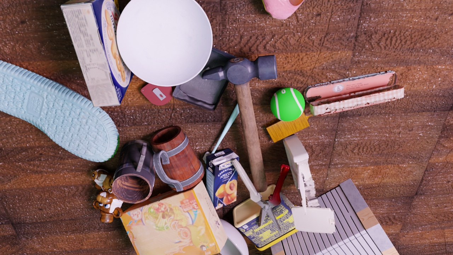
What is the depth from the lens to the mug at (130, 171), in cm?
64.2
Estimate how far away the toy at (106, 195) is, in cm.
69.9
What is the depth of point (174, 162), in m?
0.604
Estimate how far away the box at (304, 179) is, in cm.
65.9
